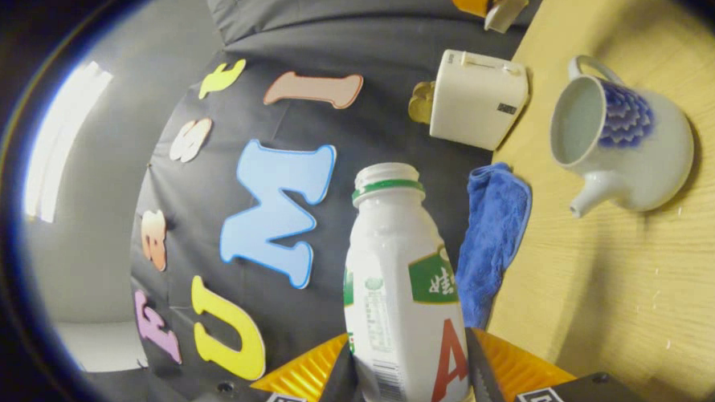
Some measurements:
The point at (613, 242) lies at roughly 11.6 centimetres from the camera.
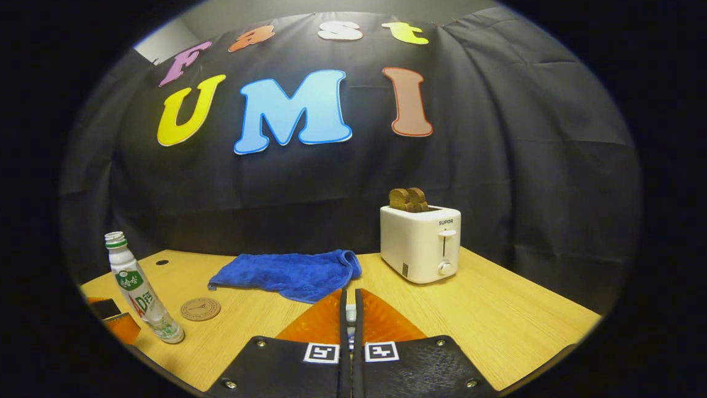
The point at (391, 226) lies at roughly 44.6 centimetres from the camera.
